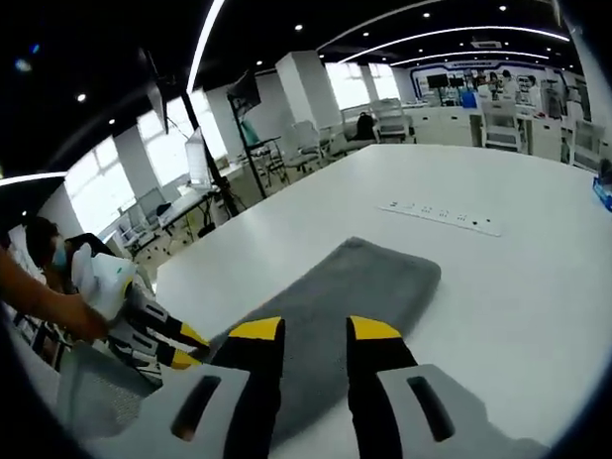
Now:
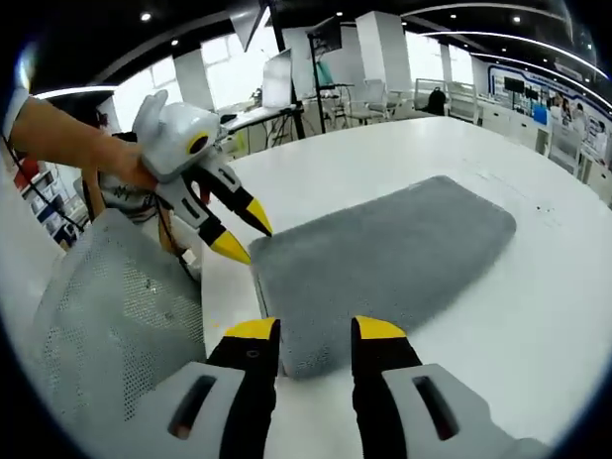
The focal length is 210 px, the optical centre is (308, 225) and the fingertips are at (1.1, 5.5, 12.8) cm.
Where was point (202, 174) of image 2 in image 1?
[137, 313]
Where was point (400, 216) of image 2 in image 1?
[318, 296]
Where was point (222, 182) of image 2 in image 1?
[154, 316]
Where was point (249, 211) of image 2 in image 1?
[183, 334]
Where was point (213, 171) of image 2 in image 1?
[144, 308]
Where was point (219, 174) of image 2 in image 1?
[149, 310]
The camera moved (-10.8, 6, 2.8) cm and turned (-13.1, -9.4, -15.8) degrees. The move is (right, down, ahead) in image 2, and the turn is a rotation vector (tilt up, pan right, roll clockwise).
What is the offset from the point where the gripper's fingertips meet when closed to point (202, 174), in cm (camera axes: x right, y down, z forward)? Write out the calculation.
Same point in image 1: (137, 313)
Lens distortion: too large to triangulate
Depth by eye ≈ 21.9 cm
Right of the camera ≈ -12.5 cm
Down from the camera ≈ -6.0 cm
From the fingertips = (right, down, depth) − fingertips = (-12.5, -6.0, 21.9) − (1.1, 5.5, 12.8) = (-13.6, -11.5, 9.1) cm
Would closing now pinch that exact spot? no
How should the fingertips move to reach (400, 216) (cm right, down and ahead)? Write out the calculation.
Same point in image 1: (318, 296)
Lens distortion: too large to triangulate
Depth by eye ≈ 28.7 cm
Right of the camera ≈ 13.5 cm
Down from the camera ≈ -1.3 cm
From the fingertips = (right, down, depth) − fingertips = (13.5, -1.3, 28.7) − (1.1, 5.5, 12.8) = (12.4, -6.8, 15.9) cm
Would closing now pinch that exact spot? no
